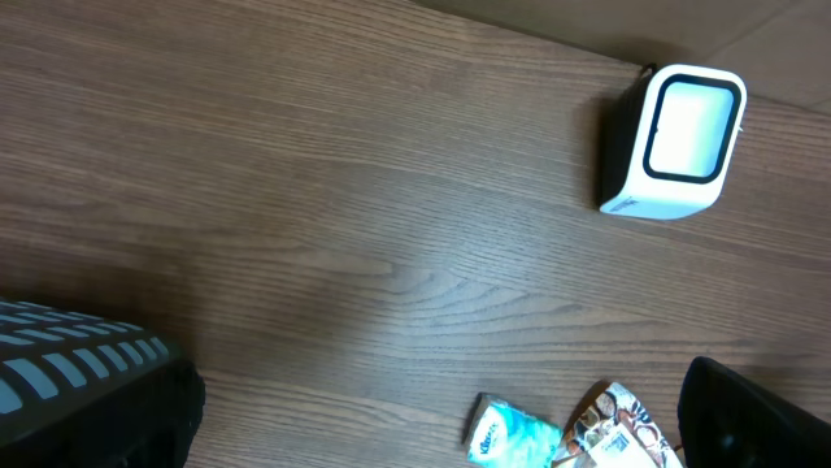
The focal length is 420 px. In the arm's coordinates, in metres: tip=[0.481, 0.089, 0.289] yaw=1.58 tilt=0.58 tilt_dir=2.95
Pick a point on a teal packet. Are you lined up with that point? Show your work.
Teal packet: at (512, 441)
Spot straight below the gripper: (374, 306)
Gap right in the picture ≈ 0.119 m
Gap up in the picture ≈ -0.111 m
Picture right, in the arm's axes = (cos(yaw), sin(yaw)) = (cos(1.58), sin(1.58)) = (-0.009, 1.000)
Picture up, in the arm's axes = (-sin(yaw), cos(yaw)) = (-1.000, -0.009)
Move = gap right × picture right + gap up × picture up = 0.119 × (-0.009, 1.000) + (-0.111) × (-1.000, -0.009) = (0.110, 0.120) m
Target = tip + move = (0.481, 0.089) + (0.110, 0.120) = (0.591, 0.209) m
Distance to move = √(0.110² + 0.120²) = 0.163 m
Lined up (within 0.02 m)? 0.163 ≥ 0.02, so no
